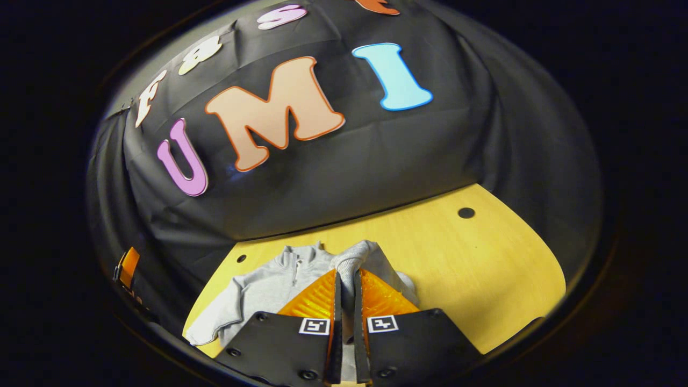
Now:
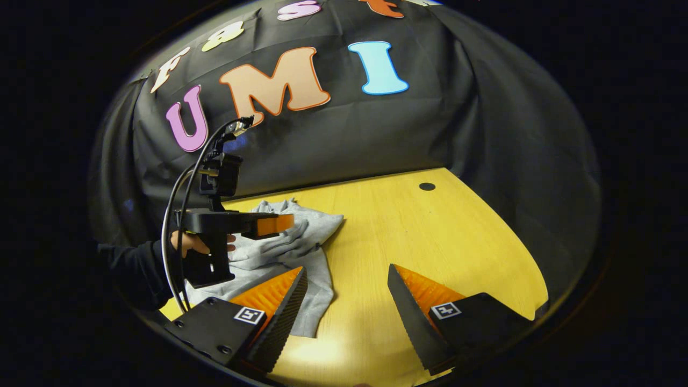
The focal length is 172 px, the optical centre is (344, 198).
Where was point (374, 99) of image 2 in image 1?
[397, 116]
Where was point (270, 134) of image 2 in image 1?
[279, 171]
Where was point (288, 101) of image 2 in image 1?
[294, 129]
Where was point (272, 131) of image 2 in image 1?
[281, 167]
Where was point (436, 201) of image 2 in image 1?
[478, 229]
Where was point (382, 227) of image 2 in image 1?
[431, 275]
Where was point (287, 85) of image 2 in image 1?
[289, 108]
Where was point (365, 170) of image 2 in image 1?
[396, 200]
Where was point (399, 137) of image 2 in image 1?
[430, 159]
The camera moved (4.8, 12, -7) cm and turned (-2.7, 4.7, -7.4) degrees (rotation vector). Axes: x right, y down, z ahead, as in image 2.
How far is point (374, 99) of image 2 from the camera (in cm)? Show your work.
In image 1: (397, 116)
Lens distortion: too large to triangulate
Depth ≈ 50.3 cm
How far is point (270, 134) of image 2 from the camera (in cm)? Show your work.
In image 1: (279, 171)
Lens distortion: too large to triangulate
Depth ≈ 55.9 cm
